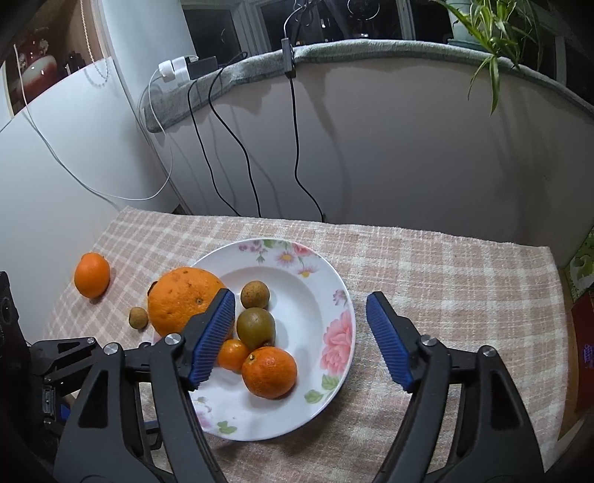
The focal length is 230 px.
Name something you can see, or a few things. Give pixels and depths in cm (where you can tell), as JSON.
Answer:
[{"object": "white cable", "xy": [66, 169]}, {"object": "plate", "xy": [336, 282], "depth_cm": 17.2}, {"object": "grey cover", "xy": [371, 46], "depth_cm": 22.3}, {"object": "stray tangerine", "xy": [92, 275]}, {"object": "low curved wall", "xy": [408, 149], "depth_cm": 32.6}, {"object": "worktop", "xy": [446, 282], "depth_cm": 17.8}]

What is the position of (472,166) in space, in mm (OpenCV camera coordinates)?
(296, -116, 294)

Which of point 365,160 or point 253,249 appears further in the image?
point 365,160

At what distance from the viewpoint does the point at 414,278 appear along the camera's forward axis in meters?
0.191

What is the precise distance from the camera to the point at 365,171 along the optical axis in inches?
15.31

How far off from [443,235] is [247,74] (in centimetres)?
37.0

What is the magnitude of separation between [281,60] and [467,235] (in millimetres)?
486

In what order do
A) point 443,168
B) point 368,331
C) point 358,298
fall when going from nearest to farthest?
point 368,331, point 358,298, point 443,168

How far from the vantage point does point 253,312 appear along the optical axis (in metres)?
0.165

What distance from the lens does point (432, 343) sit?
68 mm

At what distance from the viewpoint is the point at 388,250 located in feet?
0.721

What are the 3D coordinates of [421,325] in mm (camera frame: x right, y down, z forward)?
(103, 75, 160)

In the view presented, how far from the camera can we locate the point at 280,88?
321mm

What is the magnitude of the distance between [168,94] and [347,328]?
54.2 centimetres

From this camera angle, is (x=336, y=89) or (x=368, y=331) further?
(x=336, y=89)

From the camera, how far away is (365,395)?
13.3 centimetres

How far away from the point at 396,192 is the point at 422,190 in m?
0.051

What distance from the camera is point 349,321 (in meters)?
0.147
